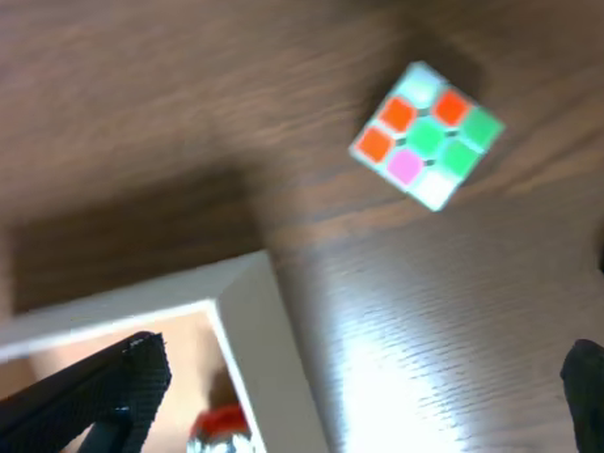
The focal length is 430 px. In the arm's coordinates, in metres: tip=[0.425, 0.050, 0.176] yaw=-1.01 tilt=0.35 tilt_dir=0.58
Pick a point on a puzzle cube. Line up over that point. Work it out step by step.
Puzzle cube: pixel (430, 132)
Going straight down, the gripper lands at: (363, 245)
Error right in the picture: about 0.033 m
Error up in the picture: about 0.066 m
Picture right, in the arm's axes = (cos(yaw), sin(yaw)) = (cos(-1.01), sin(-1.01)) = (0.532, -0.847)
Picture up, in the arm's axes = (-sin(yaw), cos(yaw)) = (0.847, 0.532)
Move = error right * picture right + error up * picture up = 0.033 * (0.532, -0.847) + 0.066 * (0.847, 0.532) = (0.073, 0.007) m
New position = tip + move = (0.425, 0.050) + (0.073, 0.007) = (0.498, 0.057) m
Distance to move = sqrt(0.073^2 + 0.007^2) = 0.073 m
Lined up to begin with (within 0.02 m)? 0.073 >= 0.02, so no
